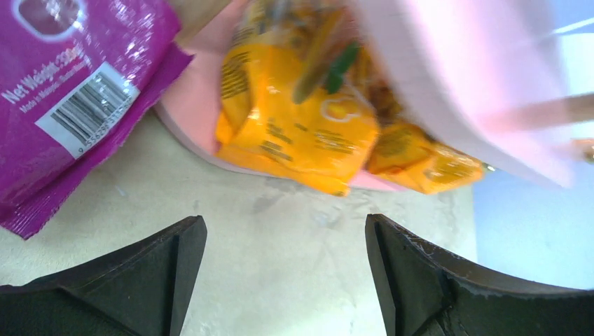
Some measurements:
Side offset from my fingertips to the packet near (298, 131)?
Right 0.5 centimeters
Does reaching the magenta bag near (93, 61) mean moving the hand left or right?
Left
What is the remaining forward travel for the fingers to reach the packet near (298, 131)?
8.6 centimeters
Estimate how much forward motion is left before the fingertips draw even with the magenta bag.
5.4 centimeters
